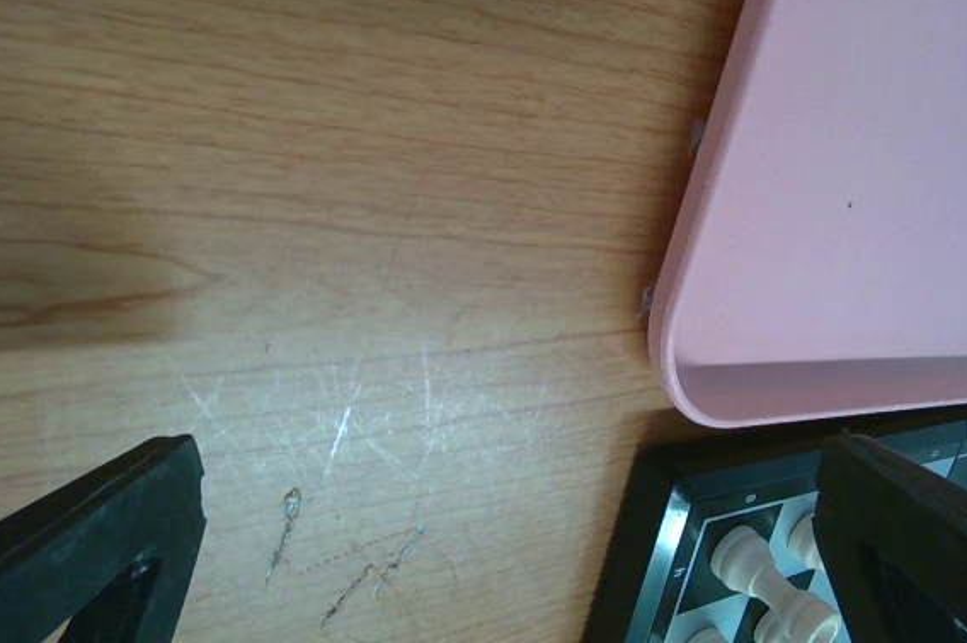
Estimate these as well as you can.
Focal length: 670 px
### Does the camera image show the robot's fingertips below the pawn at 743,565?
No.

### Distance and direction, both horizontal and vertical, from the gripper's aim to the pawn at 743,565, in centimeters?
right: 6.3 and down: 8.3

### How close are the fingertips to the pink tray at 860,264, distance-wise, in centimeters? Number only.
14.6

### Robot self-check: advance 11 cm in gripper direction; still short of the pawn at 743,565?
No.

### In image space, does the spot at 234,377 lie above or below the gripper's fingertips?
Above.

